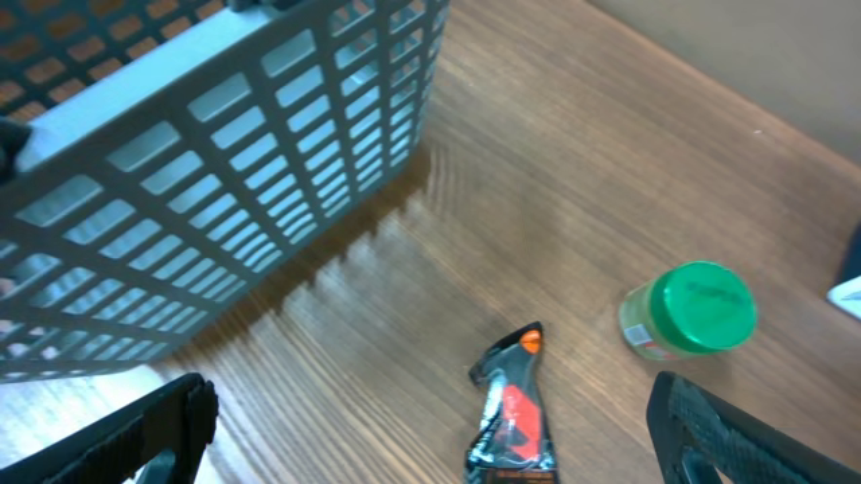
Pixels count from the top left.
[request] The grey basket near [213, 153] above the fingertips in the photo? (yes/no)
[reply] yes
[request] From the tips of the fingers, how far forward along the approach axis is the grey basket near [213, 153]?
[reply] 13.2 cm
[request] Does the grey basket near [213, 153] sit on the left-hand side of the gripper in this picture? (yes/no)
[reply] yes
